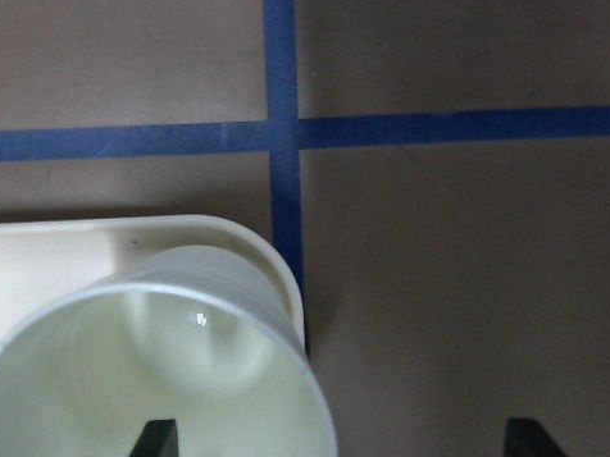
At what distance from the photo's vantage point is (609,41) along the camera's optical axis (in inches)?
7.50

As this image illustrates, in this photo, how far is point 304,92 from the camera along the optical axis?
0.621 ft

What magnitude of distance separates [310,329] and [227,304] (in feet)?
0.259

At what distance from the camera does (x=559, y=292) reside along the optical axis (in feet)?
0.679

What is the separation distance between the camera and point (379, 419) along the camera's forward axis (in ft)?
0.702

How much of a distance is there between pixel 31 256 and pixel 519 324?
0.167 m

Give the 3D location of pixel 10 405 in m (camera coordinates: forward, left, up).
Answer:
(0.140, 0.069, -0.042)

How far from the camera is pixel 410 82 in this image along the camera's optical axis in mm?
190

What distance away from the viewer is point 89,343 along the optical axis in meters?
0.179

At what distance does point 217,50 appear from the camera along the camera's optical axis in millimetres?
185

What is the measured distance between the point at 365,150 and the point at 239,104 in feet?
0.143

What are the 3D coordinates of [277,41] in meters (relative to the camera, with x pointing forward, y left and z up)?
(0.186, 0.009, 0.059)

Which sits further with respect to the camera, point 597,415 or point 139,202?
point 597,415

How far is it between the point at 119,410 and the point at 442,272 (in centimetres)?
11.5

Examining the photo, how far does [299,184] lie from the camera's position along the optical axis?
7.69 inches

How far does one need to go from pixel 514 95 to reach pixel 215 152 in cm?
9.9

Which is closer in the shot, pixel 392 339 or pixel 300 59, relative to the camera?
pixel 300 59

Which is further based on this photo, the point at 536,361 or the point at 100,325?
the point at 536,361

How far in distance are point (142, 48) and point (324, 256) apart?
89 mm

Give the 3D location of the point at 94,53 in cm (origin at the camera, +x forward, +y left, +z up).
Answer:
(18.3, 6.6, 5.5)

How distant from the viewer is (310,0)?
18.4cm
